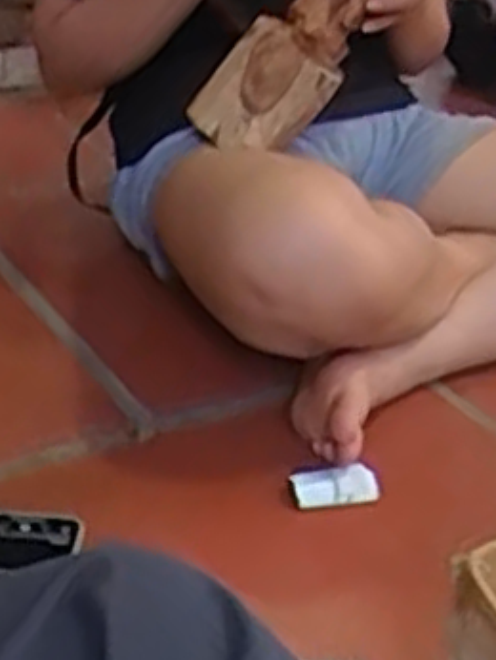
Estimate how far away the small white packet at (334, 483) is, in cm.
87.6
